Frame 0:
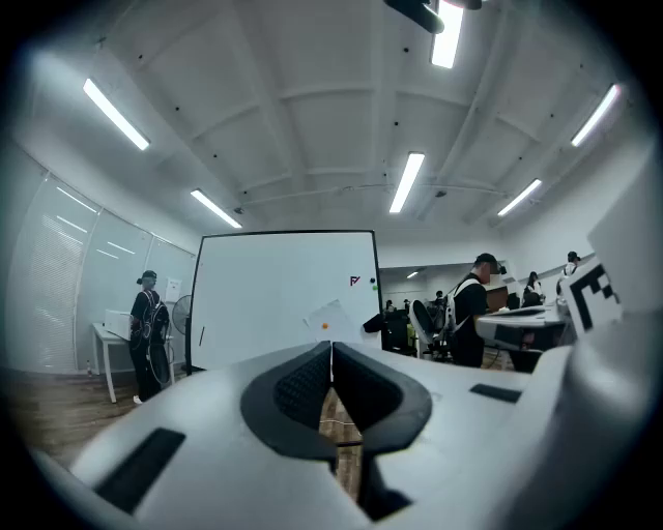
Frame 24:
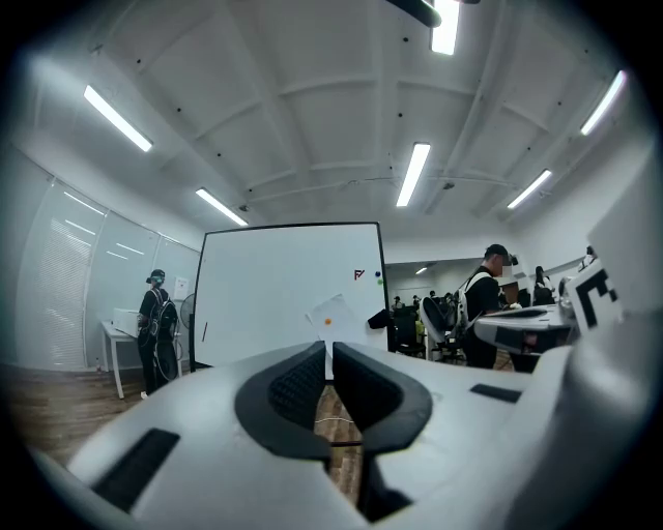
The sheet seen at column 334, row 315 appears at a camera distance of 2.7 ft.
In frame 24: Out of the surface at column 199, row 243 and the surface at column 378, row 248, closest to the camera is the surface at column 378, row 248.
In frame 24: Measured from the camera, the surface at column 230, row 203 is 11.8 ft away.
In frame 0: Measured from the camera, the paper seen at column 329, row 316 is 2.8 ft away.
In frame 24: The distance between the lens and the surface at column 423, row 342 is 9.7 ft.
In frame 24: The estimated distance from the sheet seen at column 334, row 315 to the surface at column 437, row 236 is 15.1 ft.
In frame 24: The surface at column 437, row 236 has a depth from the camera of 13.3 ft.
